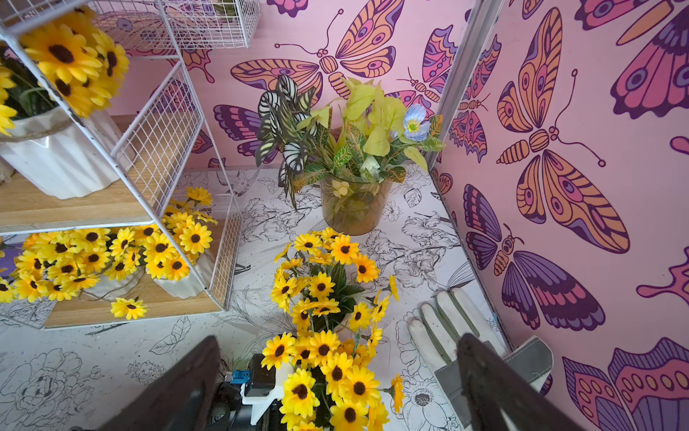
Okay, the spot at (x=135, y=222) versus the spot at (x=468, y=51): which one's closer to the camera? The spot at (x=135, y=222)
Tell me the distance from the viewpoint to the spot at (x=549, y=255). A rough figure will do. Approx. 376 millimeters
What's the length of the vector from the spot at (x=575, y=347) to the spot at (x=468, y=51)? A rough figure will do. Approx. 531 millimeters
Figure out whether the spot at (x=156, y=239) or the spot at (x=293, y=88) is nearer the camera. The spot at (x=156, y=239)
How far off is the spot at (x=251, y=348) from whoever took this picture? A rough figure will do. Approx. 404 millimeters
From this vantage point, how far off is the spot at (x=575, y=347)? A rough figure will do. Approx. 345 millimeters
